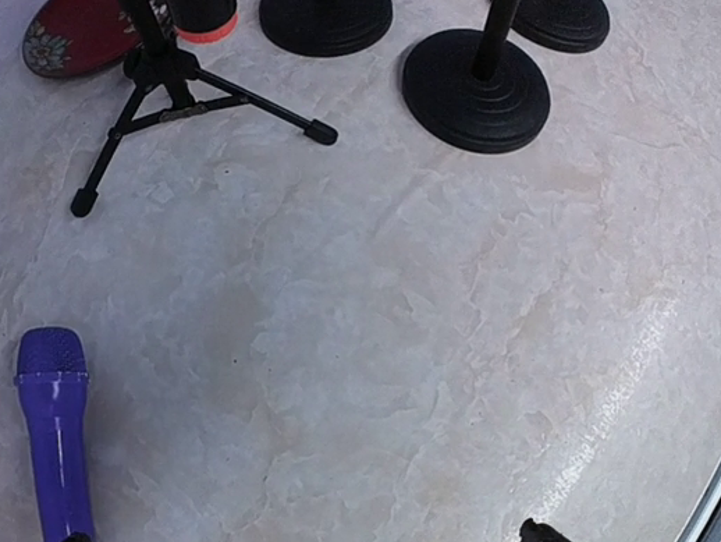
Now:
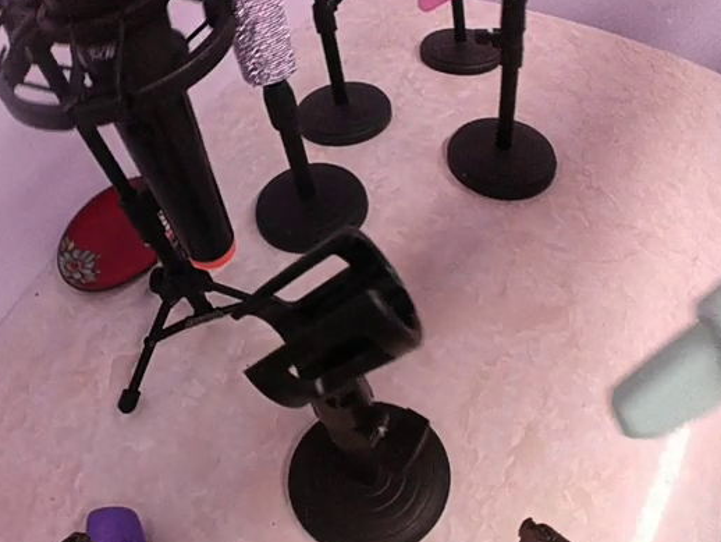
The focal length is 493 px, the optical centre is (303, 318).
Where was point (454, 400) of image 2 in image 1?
[462, 249]
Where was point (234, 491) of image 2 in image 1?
[194, 317]
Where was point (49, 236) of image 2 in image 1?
[17, 21]
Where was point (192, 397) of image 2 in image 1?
[158, 203]
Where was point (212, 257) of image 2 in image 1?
[205, 27]
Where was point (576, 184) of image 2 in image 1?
[627, 56]
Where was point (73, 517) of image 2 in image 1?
[8, 337]
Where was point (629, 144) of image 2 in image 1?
[686, 37]
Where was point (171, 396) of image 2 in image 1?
[134, 200]
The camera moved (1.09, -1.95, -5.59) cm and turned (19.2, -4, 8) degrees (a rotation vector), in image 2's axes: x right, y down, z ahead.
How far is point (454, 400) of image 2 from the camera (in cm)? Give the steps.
Match in image 1: (462, 249)
Lens distortion: too large to triangulate
Depth by eye ≈ 35.0 cm
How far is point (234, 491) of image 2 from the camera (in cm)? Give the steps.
Match in image 1: (194, 317)
Lens distortion: too large to triangulate
Depth by eye ≈ 34.8 cm
